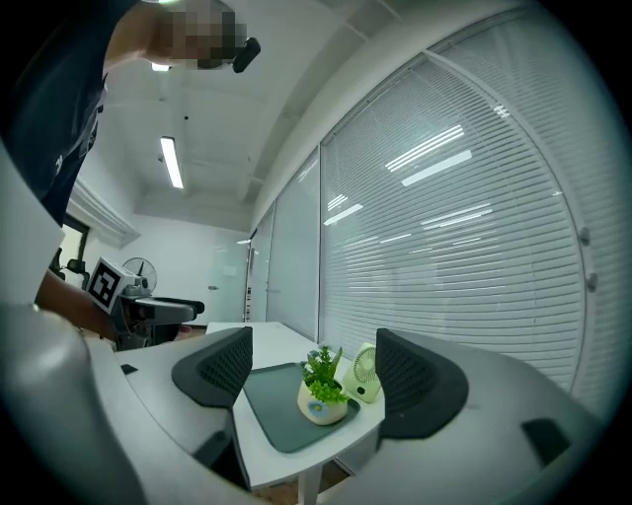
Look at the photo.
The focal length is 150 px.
### In this photo, does the spot at pixel (410, 276) lie less than 70 centimetres from the point the shot was taken from?
(A) Yes
(B) No
A

### In this photo, does the spot at pixel (252, 166) lie less than 400 centimetres from the point the shot was taken from?
(A) Yes
(B) No
A

### In this photo, does the spot at pixel (208, 238) lie less than 400 centimetres from the point the shot was taken from?
(A) No
(B) Yes
B

### In this photo, does the spot at pixel (228, 228) lie less than 200 centimetres from the point the shot was taken from?
(A) No
(B) Yes
A

### In this photo, does the spot at pixel (269, 159) lie less than 80 centimetres from the point the shot was taken from?
(A) No
(B) Yes
A

### In this photo, does the spot at pixel (313, 210) lie less than 70 centimetres from the point the shot was taken from?
(A) Yes
(B) No
B

### What's the camera depth reading for the spot at pixel (333, 343)?
(A) 60 centimetres
(B) 13 centimetres
(C) 129 centimetres
(D) 28 centimetres
A

